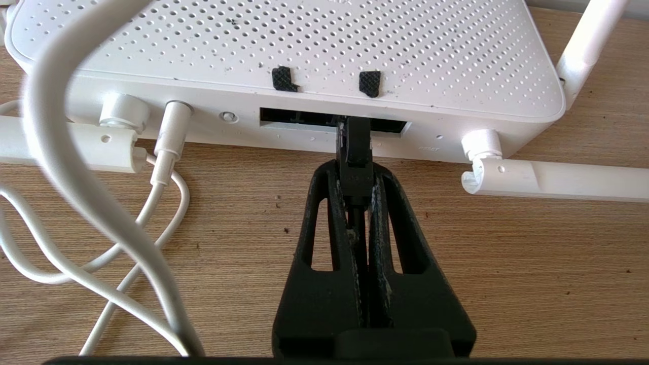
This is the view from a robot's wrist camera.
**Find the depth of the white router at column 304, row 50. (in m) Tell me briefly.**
The depth of the white router at column 304, row 50 is 0.114 m.

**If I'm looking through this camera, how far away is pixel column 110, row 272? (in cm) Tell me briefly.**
The range from the camera to pixel column 110, row 272 is 11.6 cm.

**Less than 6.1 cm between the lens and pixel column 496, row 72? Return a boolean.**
false

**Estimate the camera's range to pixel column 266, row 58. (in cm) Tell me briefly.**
Seen from the camera, pixel column 266, row 58 lies at a depth of 11.1 cm.

